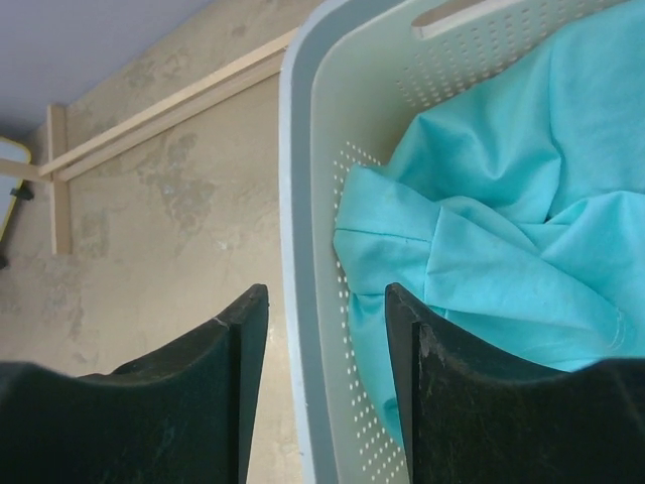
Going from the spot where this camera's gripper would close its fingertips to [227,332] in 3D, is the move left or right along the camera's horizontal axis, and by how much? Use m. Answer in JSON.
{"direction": "left", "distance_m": 0.023}

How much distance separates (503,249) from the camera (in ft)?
0.78

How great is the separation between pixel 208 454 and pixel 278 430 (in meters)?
0.41

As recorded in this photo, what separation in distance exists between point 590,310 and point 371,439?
158 millimetres

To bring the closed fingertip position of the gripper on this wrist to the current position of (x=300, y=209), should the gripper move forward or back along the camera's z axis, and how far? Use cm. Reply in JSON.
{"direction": "forward", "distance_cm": 8.6}

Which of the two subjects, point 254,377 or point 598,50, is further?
point 598,50

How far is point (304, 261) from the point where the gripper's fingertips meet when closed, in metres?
0.09

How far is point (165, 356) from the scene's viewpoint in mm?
80

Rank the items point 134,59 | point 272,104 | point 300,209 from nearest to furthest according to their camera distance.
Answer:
point 300,209 < point 272,104 < point 134,59

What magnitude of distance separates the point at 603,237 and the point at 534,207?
0.04m

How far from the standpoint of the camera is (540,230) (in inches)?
10.37

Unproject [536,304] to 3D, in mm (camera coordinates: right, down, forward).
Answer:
(123, 33, 232)

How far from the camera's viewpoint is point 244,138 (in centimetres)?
50.4

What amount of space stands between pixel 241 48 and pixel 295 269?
41.6cm

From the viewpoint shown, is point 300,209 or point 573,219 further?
point 573,219

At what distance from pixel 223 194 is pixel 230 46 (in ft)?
0.66

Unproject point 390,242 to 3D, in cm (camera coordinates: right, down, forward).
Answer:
(3.8, -0.3, 24.7)

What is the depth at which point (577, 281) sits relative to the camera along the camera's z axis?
0.791 feet

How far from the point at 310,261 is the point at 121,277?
0.47m

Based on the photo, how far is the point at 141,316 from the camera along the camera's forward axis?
1.862 feet

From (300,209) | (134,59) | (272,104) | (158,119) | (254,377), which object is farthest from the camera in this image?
(134,59)

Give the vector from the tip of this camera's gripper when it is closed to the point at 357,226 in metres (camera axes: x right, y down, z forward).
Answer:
(0.019, -0.029, 0.105)

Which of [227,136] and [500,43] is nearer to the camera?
[500,43]

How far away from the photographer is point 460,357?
0.08 m

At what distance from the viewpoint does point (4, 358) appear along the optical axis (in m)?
0.74

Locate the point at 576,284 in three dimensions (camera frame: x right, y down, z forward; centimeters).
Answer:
(15.0, 2.3, 23.7)

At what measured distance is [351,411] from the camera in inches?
9.84
